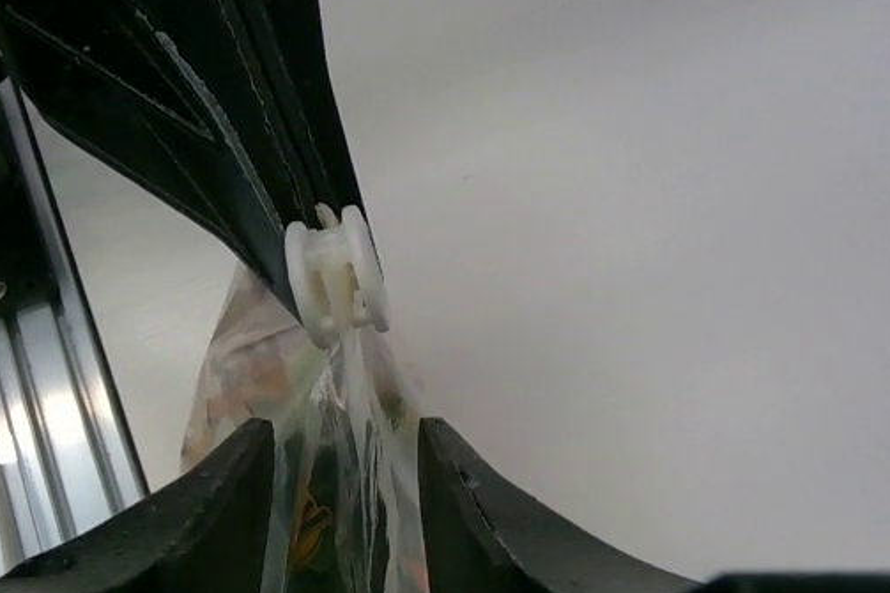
1. my fingertips and the white slider at x=331, y=261, less than 3 centimeters apart?
no
